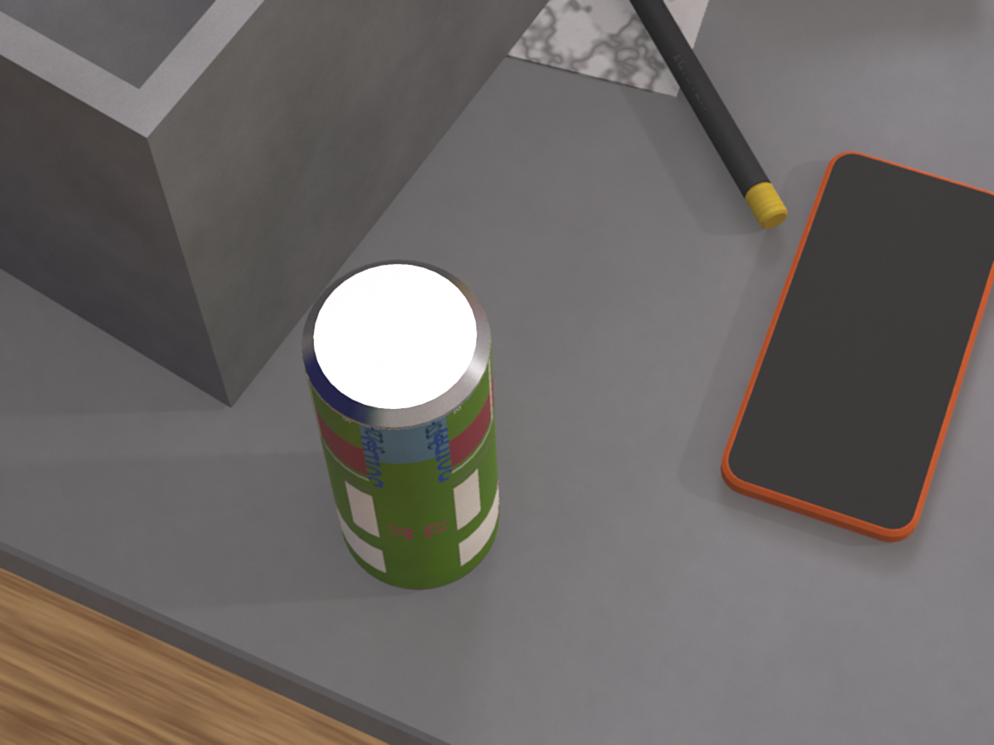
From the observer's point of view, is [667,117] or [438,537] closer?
[438,537]

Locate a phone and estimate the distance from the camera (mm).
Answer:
(866, 348), 712 mm

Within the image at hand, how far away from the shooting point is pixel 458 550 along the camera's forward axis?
65.9cm

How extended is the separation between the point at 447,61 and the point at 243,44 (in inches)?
6.10

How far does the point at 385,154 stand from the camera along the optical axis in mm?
721

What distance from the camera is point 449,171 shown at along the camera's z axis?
757 millimetres

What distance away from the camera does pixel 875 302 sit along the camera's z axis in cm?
72.0

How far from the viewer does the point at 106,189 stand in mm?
613

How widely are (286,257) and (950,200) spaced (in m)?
0.238

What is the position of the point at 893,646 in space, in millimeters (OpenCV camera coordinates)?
(129, 89, 673)

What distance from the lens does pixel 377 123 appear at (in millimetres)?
701

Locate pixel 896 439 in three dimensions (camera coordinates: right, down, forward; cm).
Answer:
(13.4, 2.2, 69.7)

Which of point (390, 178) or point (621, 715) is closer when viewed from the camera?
point (621, 715)

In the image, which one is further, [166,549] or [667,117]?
[667,117]

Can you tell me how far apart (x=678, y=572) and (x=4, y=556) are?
8.97 inches

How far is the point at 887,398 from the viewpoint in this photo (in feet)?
2.308

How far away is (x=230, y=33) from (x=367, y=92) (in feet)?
0.351

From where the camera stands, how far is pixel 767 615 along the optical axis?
67.8 cm
